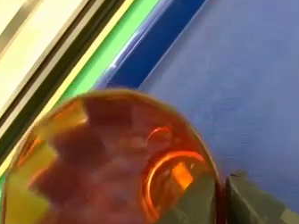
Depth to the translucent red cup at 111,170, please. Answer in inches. 4.9 in.
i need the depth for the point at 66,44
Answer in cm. 26.5 cm.
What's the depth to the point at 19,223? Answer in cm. 11.9 cm.
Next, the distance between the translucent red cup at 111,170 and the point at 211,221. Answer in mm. 62 mm.
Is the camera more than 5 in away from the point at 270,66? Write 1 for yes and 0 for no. 1
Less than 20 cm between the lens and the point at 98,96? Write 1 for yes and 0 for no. 1
